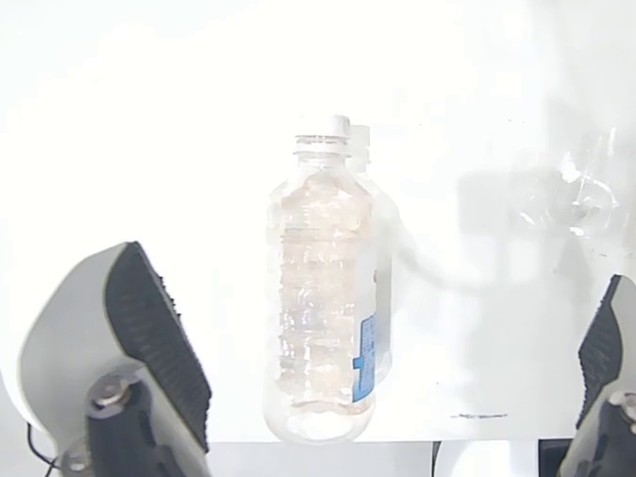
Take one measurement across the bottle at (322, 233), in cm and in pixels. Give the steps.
Real span ≈ 17.2 cm
Opposite edges: (318, 441), (325, 120)
Apparent span = √((325 - 318)² + (441 - 120)²) = 321 px
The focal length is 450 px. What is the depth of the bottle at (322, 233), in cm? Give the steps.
Distance = focal length · real span / apparent span = 450 · 17.2 / 321 = 24.1 cm
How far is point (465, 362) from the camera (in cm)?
29.6
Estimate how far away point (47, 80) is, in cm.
29.2
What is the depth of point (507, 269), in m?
0.281
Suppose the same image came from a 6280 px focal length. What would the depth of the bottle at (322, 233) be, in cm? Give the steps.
Distance = focal length · real span / apparent span = 6280 · 17.2 / 321 = 336.5 cm
